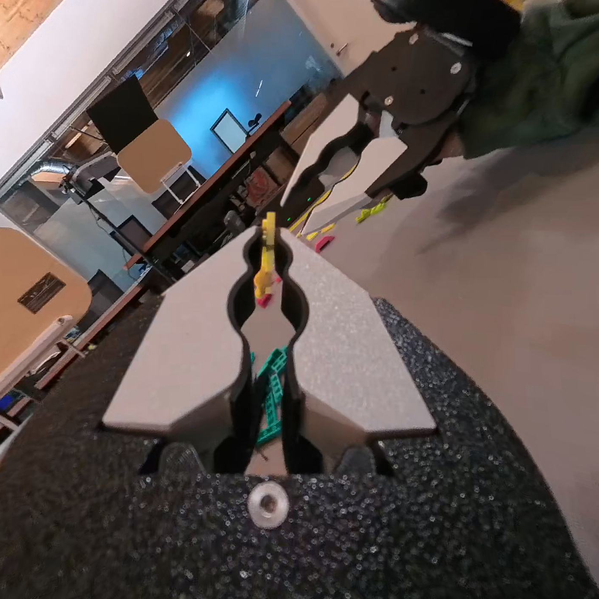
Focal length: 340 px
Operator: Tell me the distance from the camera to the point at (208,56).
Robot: 3.35 meters
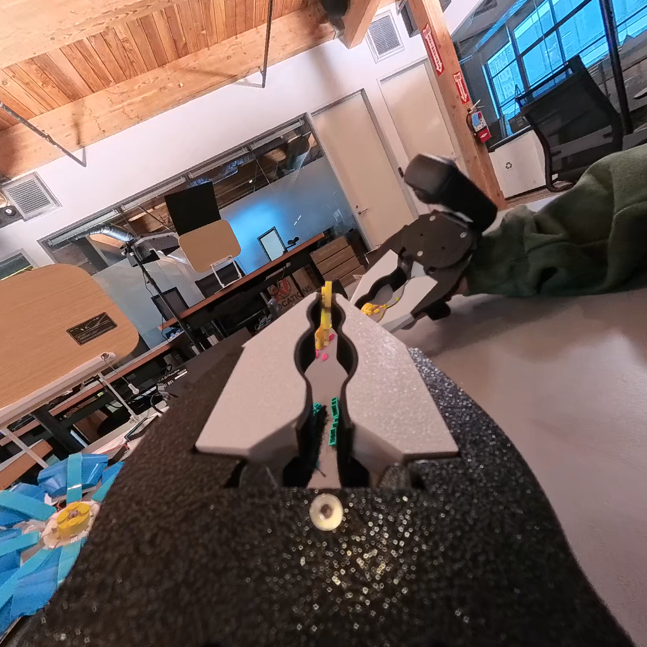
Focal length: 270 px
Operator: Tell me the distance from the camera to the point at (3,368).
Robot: 0.46 meters
